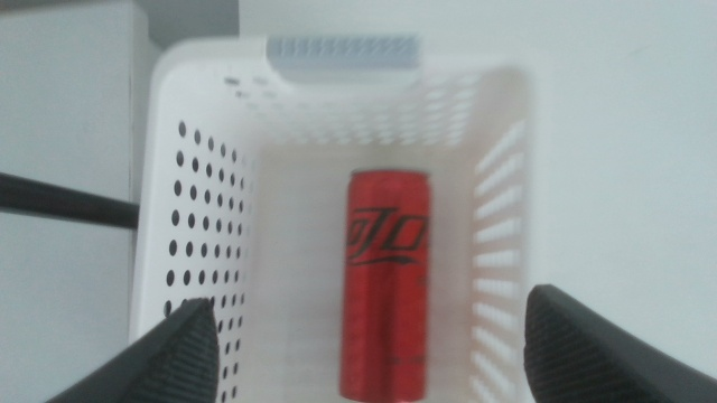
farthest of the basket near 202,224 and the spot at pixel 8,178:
The basket near 202,224
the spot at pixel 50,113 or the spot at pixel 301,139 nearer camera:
The spot at pixel 301,139
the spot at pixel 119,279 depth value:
40.8 cm
